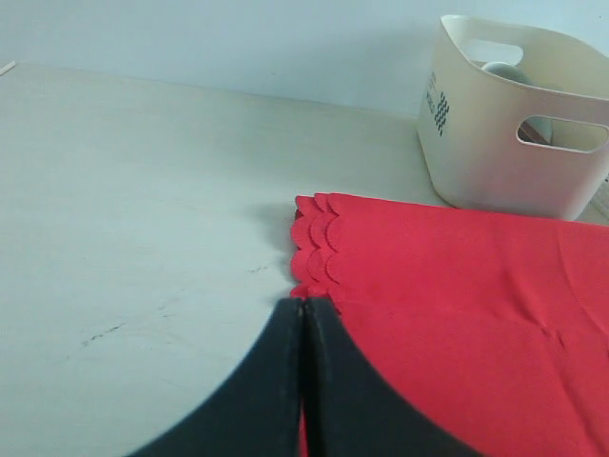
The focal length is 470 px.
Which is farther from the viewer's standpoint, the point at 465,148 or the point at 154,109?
the point at 154,109

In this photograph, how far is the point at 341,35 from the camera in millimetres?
607

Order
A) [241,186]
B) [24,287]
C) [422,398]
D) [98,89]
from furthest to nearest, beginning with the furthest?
[98,89], [241,186], [24,287], [422,398]

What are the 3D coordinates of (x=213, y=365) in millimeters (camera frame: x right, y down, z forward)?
(-57, 100, 298)

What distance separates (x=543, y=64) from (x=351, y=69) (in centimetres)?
23.9

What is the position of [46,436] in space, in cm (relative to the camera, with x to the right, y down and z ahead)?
(-13.7, 12.2, 25.1)

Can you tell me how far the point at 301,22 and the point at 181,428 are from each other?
23.50 inches

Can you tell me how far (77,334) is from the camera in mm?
305

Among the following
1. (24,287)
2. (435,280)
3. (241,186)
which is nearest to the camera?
(24,287)

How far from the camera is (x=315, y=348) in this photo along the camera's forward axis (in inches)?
3.57

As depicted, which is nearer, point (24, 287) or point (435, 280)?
point (24, 287)

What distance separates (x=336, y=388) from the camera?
7.6 centimetres

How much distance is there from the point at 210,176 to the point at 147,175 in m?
0.06

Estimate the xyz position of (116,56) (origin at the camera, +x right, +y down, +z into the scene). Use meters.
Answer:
(-0.248, -0.201, 0.630)

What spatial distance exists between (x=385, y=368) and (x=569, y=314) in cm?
16.5

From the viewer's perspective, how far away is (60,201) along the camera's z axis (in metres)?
0.41

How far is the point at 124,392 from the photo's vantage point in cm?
27.6

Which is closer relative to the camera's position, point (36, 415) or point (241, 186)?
point (36, 415)

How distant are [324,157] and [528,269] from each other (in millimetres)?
241

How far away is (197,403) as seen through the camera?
27.7 centimetres

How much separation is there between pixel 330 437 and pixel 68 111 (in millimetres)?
571

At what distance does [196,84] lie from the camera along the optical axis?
2.131ft

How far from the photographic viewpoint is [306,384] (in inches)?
3.87
